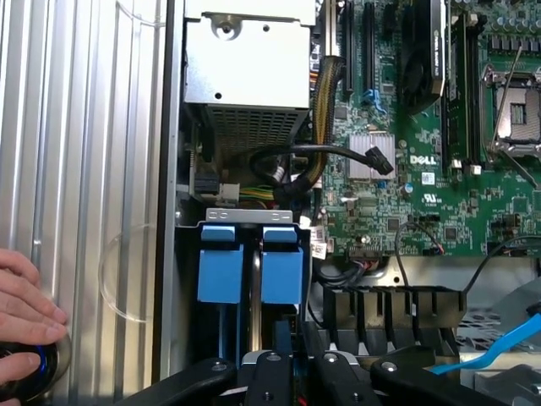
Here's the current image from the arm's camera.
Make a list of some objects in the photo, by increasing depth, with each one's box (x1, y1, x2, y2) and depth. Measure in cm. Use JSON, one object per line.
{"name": "blue strap", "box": [430, 314, 541, 375], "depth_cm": 20.3}
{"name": "black power cable", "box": [249, 145, 394, 185], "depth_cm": 25.2}
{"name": "black power cable", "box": [312, 188, 322, 224], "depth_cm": 26.2}
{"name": "black graphics card", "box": [401, 0, 446, 114], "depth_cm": 26.9}
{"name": "black power cable", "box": [313, 259, 359, 286], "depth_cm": 30.3}
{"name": "silver heatsink", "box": [348, 131, 396, 180], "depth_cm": 31.4}
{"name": "black power cable", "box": [394, 222, 443, 286], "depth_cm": 31.7}
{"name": "green motherboard", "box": [322, 0, 541, 257], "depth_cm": 32.4}
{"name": "silver CPU socket", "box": [491, 70, 541, 159], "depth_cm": 33.1}

